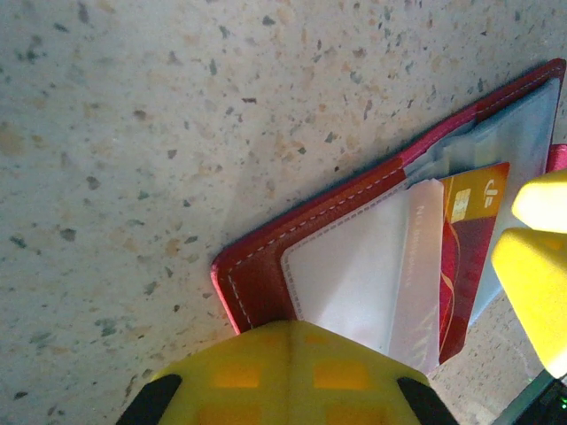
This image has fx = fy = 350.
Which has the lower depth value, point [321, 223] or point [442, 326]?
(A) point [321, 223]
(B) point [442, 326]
(A) point [321, 223]
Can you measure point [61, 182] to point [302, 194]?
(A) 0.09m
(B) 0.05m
(B) 0.05m
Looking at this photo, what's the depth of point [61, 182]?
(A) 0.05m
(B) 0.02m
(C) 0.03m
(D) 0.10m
(A) 0.05m
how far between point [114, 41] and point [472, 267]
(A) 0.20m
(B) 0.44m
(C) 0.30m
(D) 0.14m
(D) 0.14m
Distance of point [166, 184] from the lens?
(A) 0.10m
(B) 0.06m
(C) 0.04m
(B) 0.06m
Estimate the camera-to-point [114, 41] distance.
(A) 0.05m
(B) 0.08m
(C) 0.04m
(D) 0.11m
(A) 0.05m
